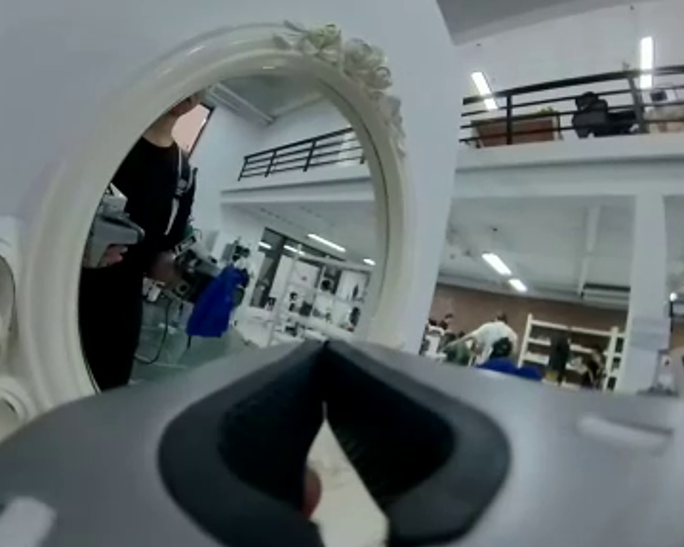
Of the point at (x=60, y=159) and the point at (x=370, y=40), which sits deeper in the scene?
The point at (x=370, y=40), it's more distant.
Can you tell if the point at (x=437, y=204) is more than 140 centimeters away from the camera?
No.
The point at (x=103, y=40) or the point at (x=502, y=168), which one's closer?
It looks like the point at (x=103, y=40) is nearer.
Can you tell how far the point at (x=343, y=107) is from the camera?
42.0 centimeters or so.
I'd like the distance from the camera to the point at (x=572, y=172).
Around 201.8 centimeters.
